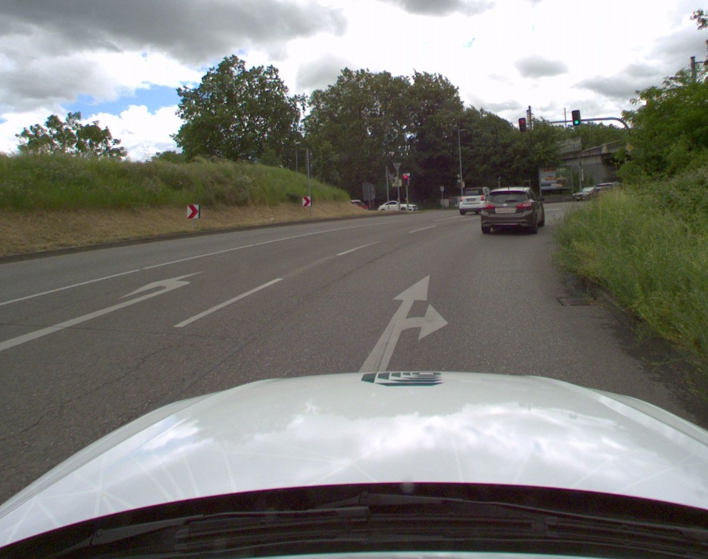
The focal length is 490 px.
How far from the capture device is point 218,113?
45.9 m

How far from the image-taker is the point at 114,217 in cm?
1773

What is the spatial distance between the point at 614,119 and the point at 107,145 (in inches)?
1479

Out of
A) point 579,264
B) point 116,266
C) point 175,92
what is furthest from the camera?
point 175,92

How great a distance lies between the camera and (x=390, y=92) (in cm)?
6095

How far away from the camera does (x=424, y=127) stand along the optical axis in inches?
2422

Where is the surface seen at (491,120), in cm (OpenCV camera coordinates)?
(1784, -2020, 5932)

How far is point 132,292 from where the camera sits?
7.90m

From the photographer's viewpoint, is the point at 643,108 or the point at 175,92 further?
the point at 175,92

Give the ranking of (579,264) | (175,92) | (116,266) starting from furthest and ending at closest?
(175,92) > (116,266) > (579,264)

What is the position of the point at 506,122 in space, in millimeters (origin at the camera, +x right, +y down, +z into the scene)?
(19800, -19821, 59030)

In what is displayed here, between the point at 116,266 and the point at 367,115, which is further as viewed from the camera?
the point at 367,115

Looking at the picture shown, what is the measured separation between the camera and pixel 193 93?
50.1 metres

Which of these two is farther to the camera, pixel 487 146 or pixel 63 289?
pixel 487 146

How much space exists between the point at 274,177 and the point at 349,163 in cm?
3874

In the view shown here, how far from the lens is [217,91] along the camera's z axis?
5103cm

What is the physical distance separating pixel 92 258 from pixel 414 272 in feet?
25.3

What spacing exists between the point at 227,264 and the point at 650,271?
785cm

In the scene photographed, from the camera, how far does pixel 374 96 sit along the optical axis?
65.0m

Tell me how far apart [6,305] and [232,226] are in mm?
12535

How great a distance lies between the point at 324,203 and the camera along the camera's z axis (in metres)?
32.0

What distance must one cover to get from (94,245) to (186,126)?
39.7 meters

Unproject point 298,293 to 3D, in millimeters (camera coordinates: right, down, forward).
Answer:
(-803, 171, 7492)
